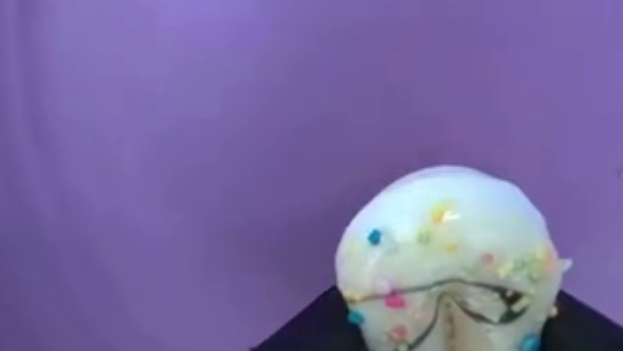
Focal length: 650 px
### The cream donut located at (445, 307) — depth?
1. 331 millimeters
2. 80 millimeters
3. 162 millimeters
2. 80 millimeters

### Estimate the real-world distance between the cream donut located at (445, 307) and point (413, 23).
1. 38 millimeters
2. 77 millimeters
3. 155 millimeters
1. 38 millimeters

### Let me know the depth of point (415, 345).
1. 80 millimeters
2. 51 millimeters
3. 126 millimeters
1. 80 millimeters

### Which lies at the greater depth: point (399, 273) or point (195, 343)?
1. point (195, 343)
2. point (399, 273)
1. point (195, 343)

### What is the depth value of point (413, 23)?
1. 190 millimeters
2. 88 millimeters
2. 88 millimeters

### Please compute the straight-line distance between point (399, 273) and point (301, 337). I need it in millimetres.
14 millimeters

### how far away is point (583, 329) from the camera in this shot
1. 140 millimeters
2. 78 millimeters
2. 78 millimeters

